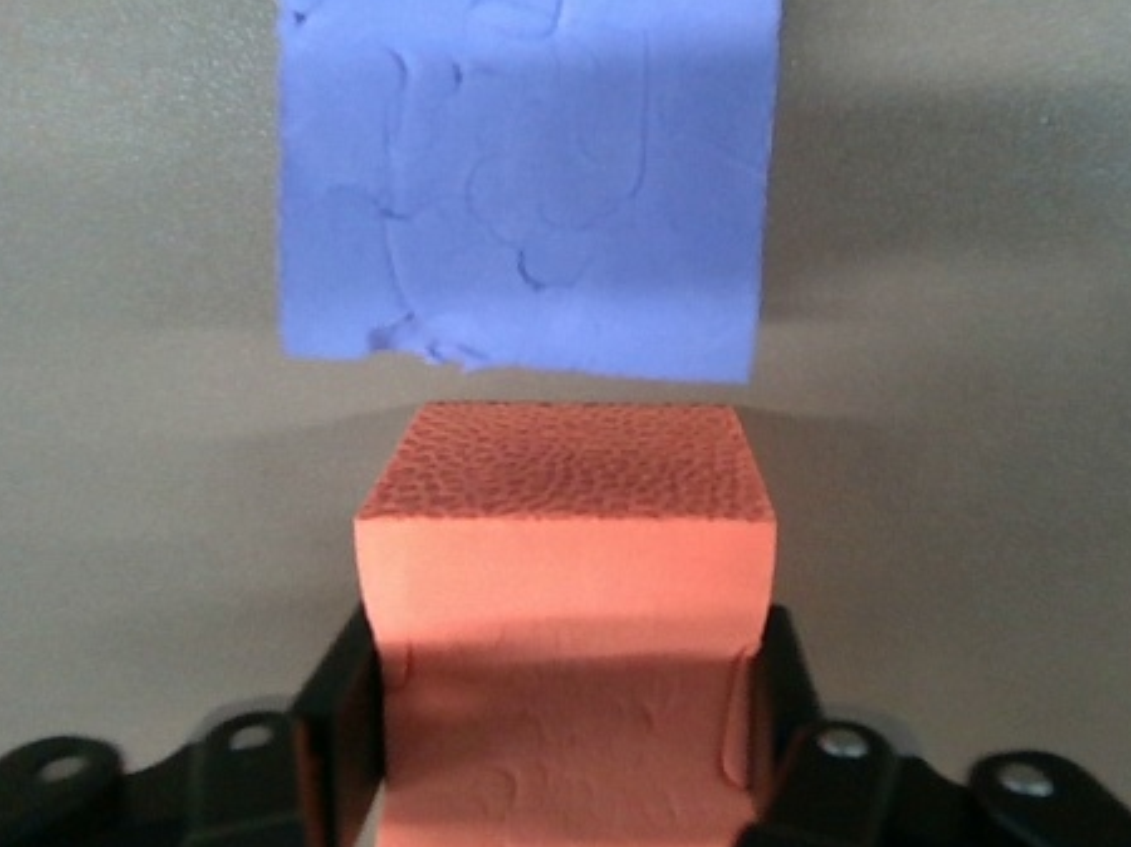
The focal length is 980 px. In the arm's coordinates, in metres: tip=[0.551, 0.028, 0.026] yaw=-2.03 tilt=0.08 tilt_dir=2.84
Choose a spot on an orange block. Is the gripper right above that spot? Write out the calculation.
Orange block: at (566, 561)
Going straight down, the gripper lands at: (572, 688)
Gap right in the picture ~ 0.001 m
Gap up in the picture ~ 0.035 m
Picture right, in the arm's axes = (cos(yaw), sin(yaw)) = (cos(-2.03), sin(-2.03)) = (-0.443, -0.896)
Picture up, in the arm's axes = (-sin(yaw), cos(yaw)) = (0.896, -0.443)
Move = gap right * picture right + gap up * picture up = 0.001 * (-0.443, -0.896) + 0.035 * (0.896, -0.443) = (0.031, -0.016) m
Goal = tip + move = (0.551, 0.028) + (0.031, -0.016) = (0.582, 0.012) m
Length of the move = sqrt(0.031**2 + (-0.016)**2) = 0.035 m
Lined up (within 0.02 m)? 0.035 >= 0.02, so no
